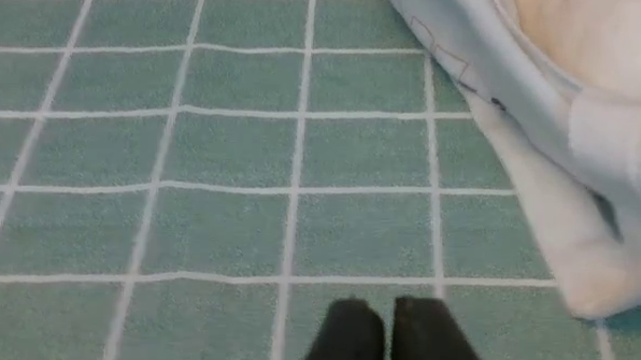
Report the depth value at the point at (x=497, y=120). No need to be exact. 0.33 meters.
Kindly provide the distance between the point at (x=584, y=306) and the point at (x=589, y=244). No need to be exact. 0.02 meters.
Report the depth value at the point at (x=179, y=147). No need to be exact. 0.33 meters.
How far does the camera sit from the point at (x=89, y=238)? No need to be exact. 0.30 meters.
